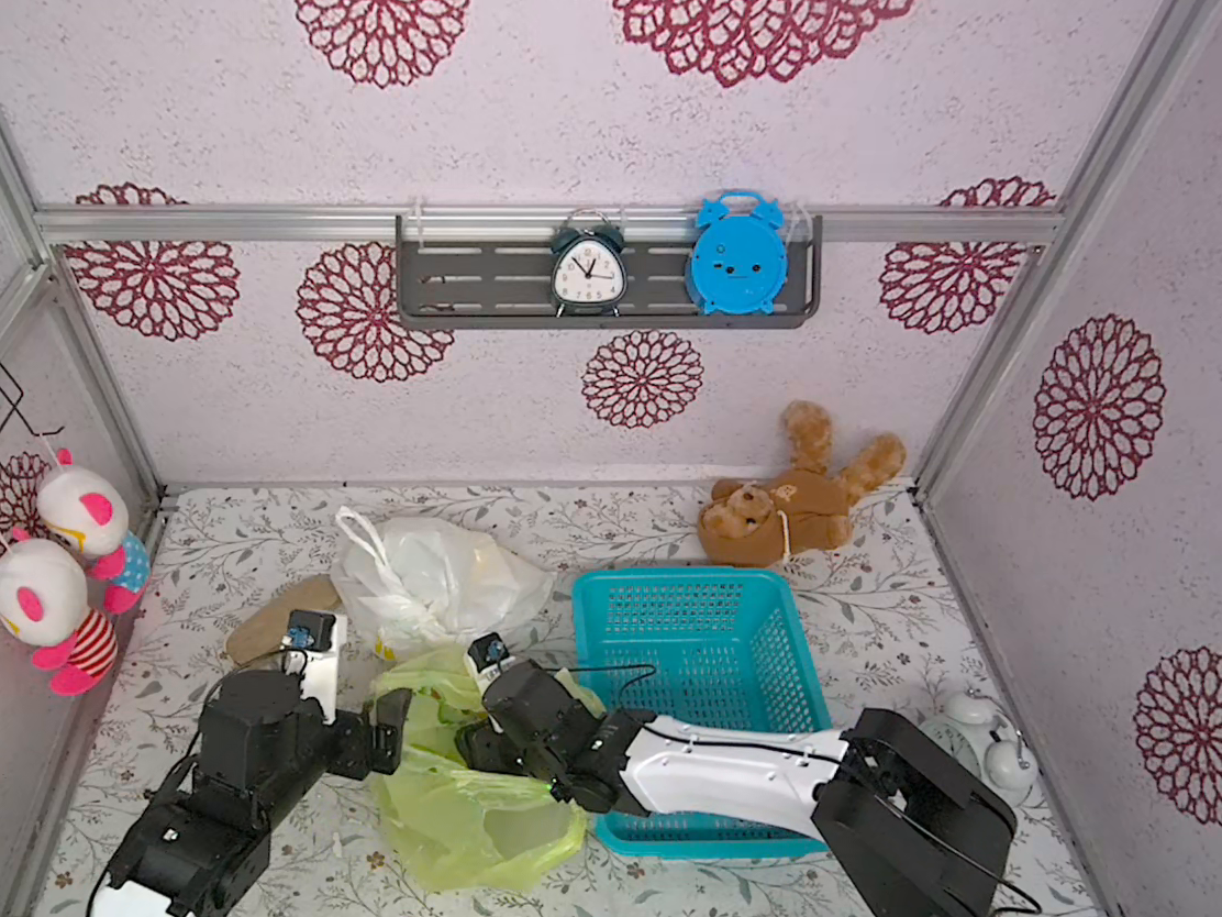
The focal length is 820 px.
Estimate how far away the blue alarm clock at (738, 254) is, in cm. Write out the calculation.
Endpoints: (687, 254), (788, 254)
Physical span ≈ 11.2 cm
Apparent span = 788 - 687 = 101 px
Distance from the camera = focal length * physical span / apparent span = 820 * 11.2 / 101 = 90.9 cm
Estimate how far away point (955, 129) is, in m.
0.889
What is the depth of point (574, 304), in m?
0.924
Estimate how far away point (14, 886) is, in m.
0.912
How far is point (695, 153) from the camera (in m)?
0.907
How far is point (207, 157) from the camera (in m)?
0.905
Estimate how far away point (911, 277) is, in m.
1.028
